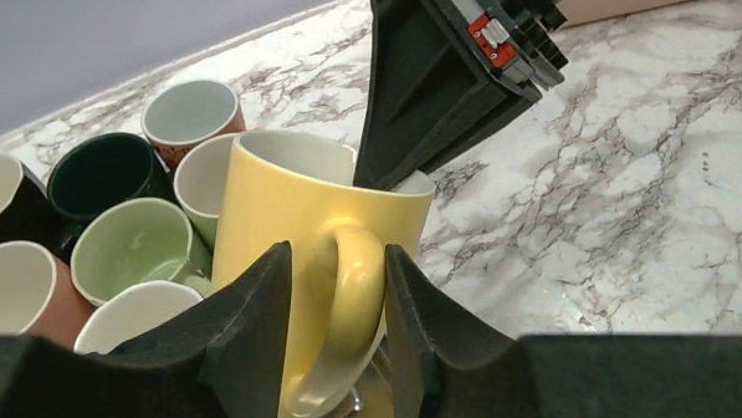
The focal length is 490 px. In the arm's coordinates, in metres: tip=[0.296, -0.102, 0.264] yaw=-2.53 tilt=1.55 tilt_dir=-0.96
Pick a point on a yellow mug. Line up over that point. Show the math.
Yellow mug: pixel (290, 190)
Spot straight below the gripper: (337, 255)
Error right in the image ≈ -0.015 m
Error up in the image ≈ 0.022 m
Image right, in the arm's axes = (cos(yaw), sin(yaw)) = (cos(-2.53), sin(-2.53)) = (-0.819, -0.574)
Image up, in the arm's axes = (-sin(yaw), cos(yaw)) = (0.574, -0.819)
Move = error right × image right + error up × image up = -0.015 × (-0.819, -0.574) + 0.022 × (0.574, -0.819) = (0.025, -0.009) m
New position = tip + move = (0.296, -0.102) + (0.025, -0.009) = (0.321, -0.111) m
Length of the move = √(0.025² + (-0.009)²) = 0.027 m
Already lined up (within 0.02 m)? 0.027 ≥ 0.02, so no
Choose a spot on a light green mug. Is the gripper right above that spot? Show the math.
Light green mug: pixel (144, 240)
Spot straight below the gripper: (337, 255)
Error right in the image ≈ -0.186 m
Error up in the image ≈ 0.139 m
Image right, in the arm's axes = (cos(yaw), sin(yaw)) = (cos(-2.53), sin(-2.53)) = (-0.819, -0.574)
Image up, in the arm's axes = (-sin(yaw), cos(yaw)) = (0.574, -0.819)
Move = error right × image right + error up × image up = -0.186 × (-0.819, -0.574) + 0.139 × (0.574, -0.819) = (0.232, -0.007) m
New position = tip + move = (0.296, -0.102) + (0.232, -0.007) = (0.528, -0.109) m
Length of the move = √(0.232² + (-0.007)²) = 0.232 m
Lined up (within 0.02 m)? 0.232 ≥ 0.02, so no
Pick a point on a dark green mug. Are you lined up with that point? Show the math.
Dark green mug: pixel (116, 168)
Spot straight below the gripper: (337, 255)
Error right in the image ≈ -0.228 m
Error up in the image ≈ 0.211 m
Image right, in the arm's axes = (cos(yaw), sin(yaw)) = (cos(-2.53), sin(-2.53)) = (-0.819, -0.574)
Image up, in the arm's axes = (-sin(yaw), cos(yaw)) = (0.574, -0.819)
Move = error right × image right + error up × image up = -0.228 × (-0.819, -0.574) + 0.211 × (0.574, -0.819) = (0.308, -0.042) m
New position = tip + move = (0.296, -0.102) + (0.308, -0.042) = (0.604, -0.144) m
Length of the move = √(0.308² + (-0.042)²) = 0.311 m
Lined up (within 0.02 m)? 0.311 ≥ 0.02, so no
